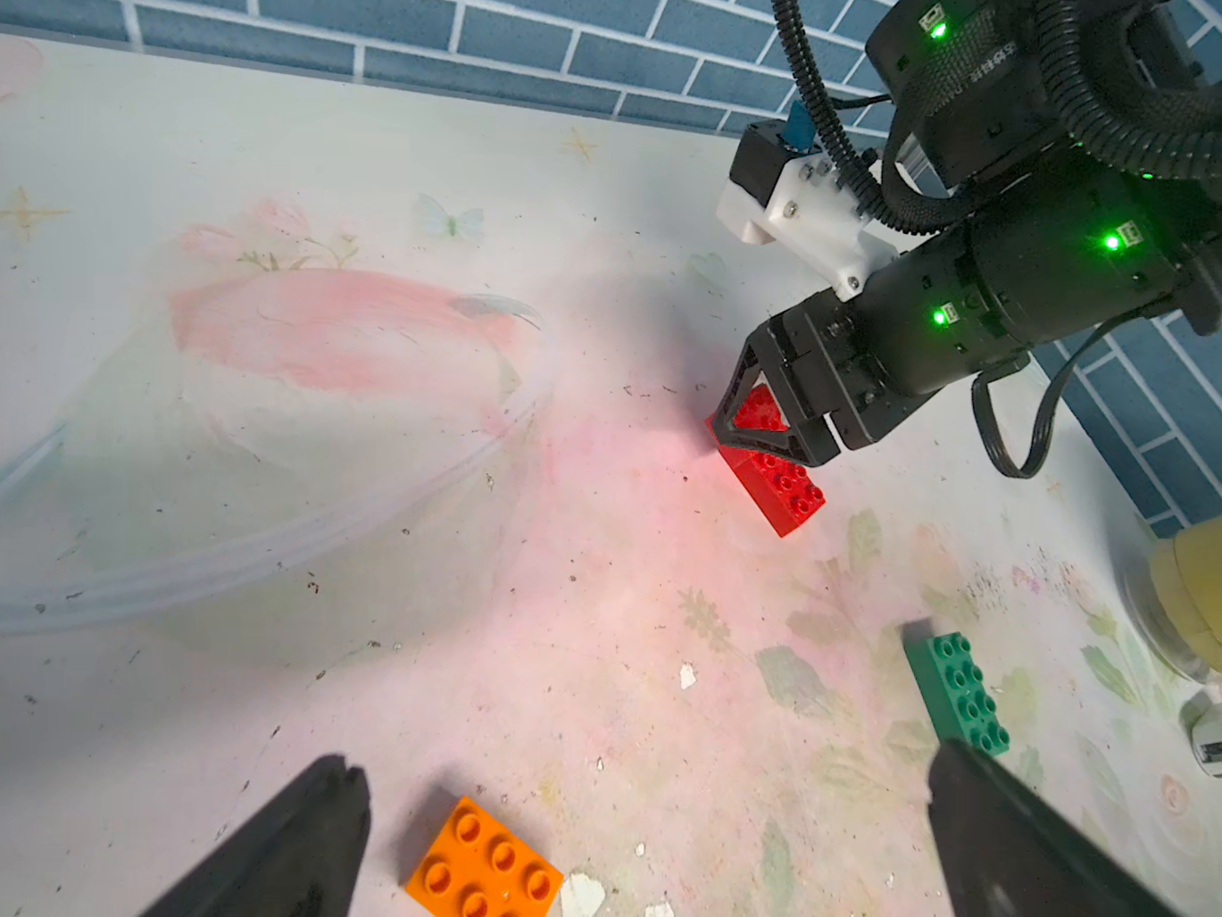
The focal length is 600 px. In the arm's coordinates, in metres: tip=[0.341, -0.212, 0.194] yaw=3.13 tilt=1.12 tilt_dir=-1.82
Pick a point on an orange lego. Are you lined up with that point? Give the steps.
Orange lego: at (478, 874)
Where the gripper would land if it went straight down: (450, 814)
Offset right in the image ≈ 0.012 m
Offset up in the image ≈ -0.017 m
Image right, in the arm's axes = (cos(yaw), sin(yaw)) = (cos(3.13), sin(3.13)) = (-1.000, 0.012)
Image up, in the arm's axes = (-sin(yaw), cos(yaw)) = (-0.012, -1.000)
Move = offset right × image right + offset up × image up = 0.012 × (-1.000, 0.012) + (-0.017) × (-0.012, -1.000) = (-0.012, 0.017) m
Target = tip + move = (0.341, -0.212) + (-0.012, 0.017) = (0.329, -0.195) m
Length of the move = √((-0.012)² + 0.017²) = 0.021 m
Lined up (within 0.02 m)? 0.021 ≥ 0.02, so no
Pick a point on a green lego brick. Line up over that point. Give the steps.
Green lego brick: at (948, 677)
Where the gripper would land if it went straight down: (450, 814)
Offset right in the image ≈ 0.266 m
Offset up in the image ≈ 0.066 m
Image right, in the arm's axes = (cos(yaw), sin(yaw)) = (cos(3.13), sin(3.13)) = (-1.000, 0.012)
Image up, in the arm's axes = (-sin(yaw), cos(yaw)) = (-0.012, -1.000)
Move = offset right × image right + offset up × image up = 0.266 × (-1.000, 0.012) + 0.066 × (-0.012, -1.000) = (-0.267, -0.063) m
Target = tip + move = (0.341, -0.212) + (-0.267, -0.063) = (0.074, -0.275) m
Length of the move = √((-0.267)² + (-0.063)²) = 0.274 m
Lined up already (within 0.02 m)? 0.274 ≥ 0.02, so no
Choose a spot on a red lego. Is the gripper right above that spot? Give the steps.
Red lego: at (787, 498)
Where the gripper would land if it went straight down: (450, 814)
Offset right in the image ≈ 0.167 m
Offset up in the image ≈ 0.151 m
Image right, in the arm's axes = (cos(yaw), sin(yaw)) = (cos(3.13), sin(3.13)) = (-1.000, 0.012)
Image up, in the arm's axes = (-sin(yaw), cos(yaw)) = (-0.012, -1.000)
Move = offset right × image right + offset up × image up = 0.167 × (-1.000, 0.012) + 0.151 × (-0.012, -1.000) = (-0.169, -0.149) m
Target = tip + move = (0.341, -0.212) + (-0.169, -0.149) = (0.172, -0.361) m
Length of the move = √((-0.169)² + (-0.149)²) = 0.225 m
Lined up (within 0.02 m)? 0.225 ≥ 0.02, so no
